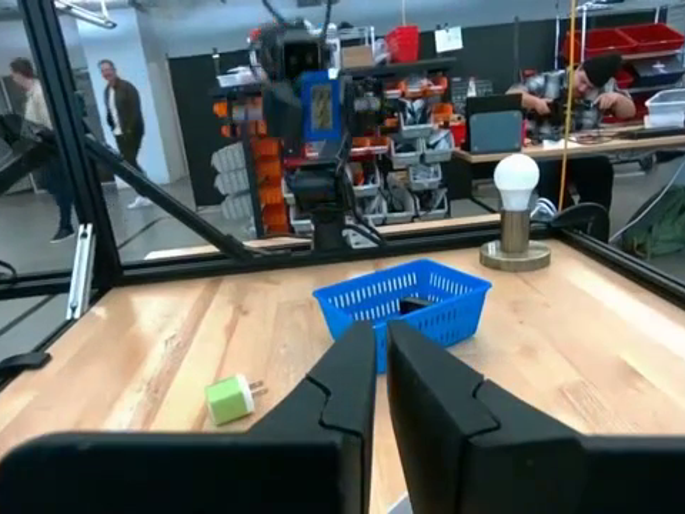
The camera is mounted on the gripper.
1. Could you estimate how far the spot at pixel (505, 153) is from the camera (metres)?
That's 2.13 meters.
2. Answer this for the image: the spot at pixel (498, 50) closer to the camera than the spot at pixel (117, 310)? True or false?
false
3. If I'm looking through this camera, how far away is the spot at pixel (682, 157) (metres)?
Estimated at 2.61 meters.
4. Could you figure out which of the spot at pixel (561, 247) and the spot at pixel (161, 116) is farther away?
the spot at pixel (161, 116)
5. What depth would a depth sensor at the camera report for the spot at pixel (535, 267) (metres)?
Around 0.63 meters.
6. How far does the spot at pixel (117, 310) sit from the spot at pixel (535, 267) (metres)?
It's about 0.58 meters.
